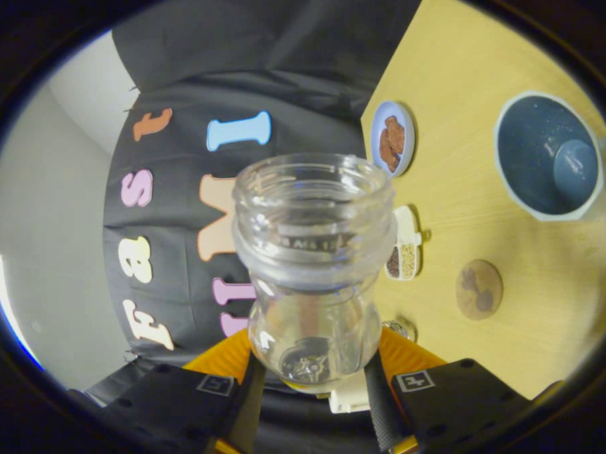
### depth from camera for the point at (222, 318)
0.767 metres

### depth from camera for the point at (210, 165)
0.815 metres

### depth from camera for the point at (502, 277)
0.162 metres

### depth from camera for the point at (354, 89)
0.755 metres

